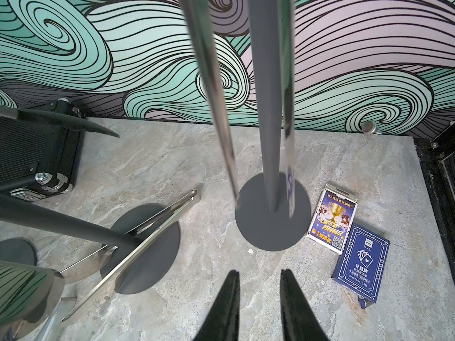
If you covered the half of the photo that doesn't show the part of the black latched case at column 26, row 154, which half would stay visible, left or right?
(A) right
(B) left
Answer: B
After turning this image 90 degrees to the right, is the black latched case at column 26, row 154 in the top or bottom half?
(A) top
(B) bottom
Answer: A
